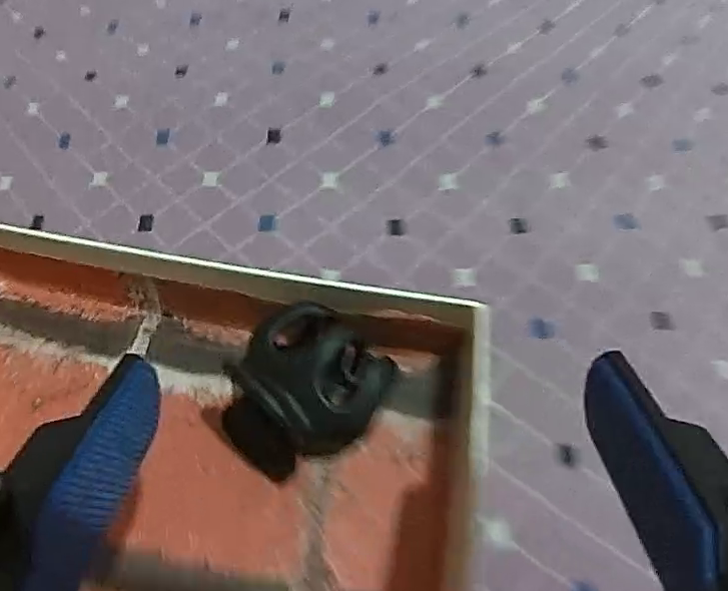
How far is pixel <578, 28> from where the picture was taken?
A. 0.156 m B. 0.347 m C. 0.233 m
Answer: B
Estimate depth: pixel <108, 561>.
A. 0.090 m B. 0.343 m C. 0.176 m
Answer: C
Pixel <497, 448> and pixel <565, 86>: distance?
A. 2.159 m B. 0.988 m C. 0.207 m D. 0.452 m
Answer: C
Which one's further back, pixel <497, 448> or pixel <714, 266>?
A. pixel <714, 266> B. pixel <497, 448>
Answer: A
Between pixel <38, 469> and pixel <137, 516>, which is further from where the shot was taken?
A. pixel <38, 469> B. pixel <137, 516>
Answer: B
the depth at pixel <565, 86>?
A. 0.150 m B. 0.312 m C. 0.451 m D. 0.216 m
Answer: B
